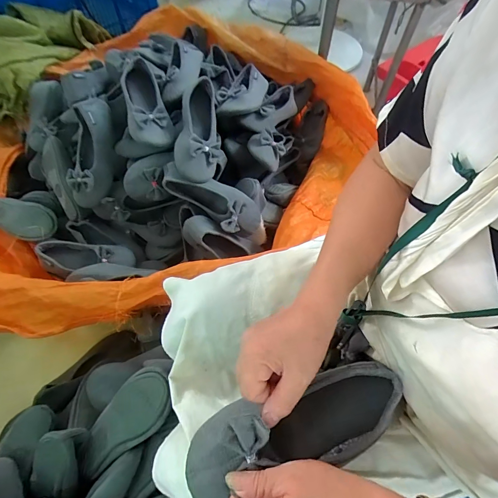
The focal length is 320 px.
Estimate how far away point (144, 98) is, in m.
0.702
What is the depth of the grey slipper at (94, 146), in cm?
75.5
